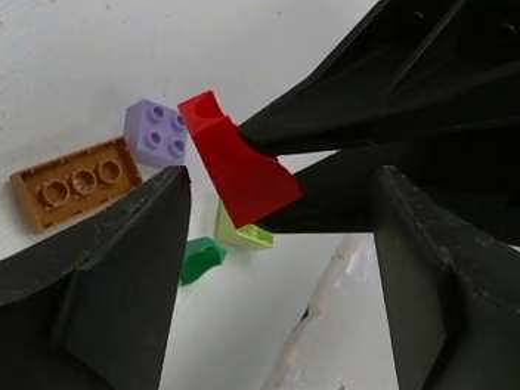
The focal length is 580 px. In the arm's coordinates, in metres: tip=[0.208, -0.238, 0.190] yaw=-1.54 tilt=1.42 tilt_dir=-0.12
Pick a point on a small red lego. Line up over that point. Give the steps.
Small red lego: pixel (254, 186)
Where the gripper would land: (277, 177)
Offset right in the image ≈ -0.005 m
Offset up in the image ≈ -0.004 m
Image right, in the arm's axes = (cos(yaw), sin(yaw)) = (cos(-1.54), sin(-1.54)) = (0.031, -1.000)
Image up, in the arm's axes = (-sin(yaw), cos(yaw)) = (1.000, 0.031)
Move = offset right × image right + offset up × image up = -0.005 × (0.031, -1.000) + (-0.004) × (1.000, 0.031) = (-0.004, 0.005) m
New position = tip + move = (0.208, -0.238) + (-0.004, 0.005) = (0.204, -0.233) m
Distance to move = √((-0.004)² + 0.005²) = 0.006 m
Lined up to begin with (within 0.02 m)? 0.006 < 0.02, so yes
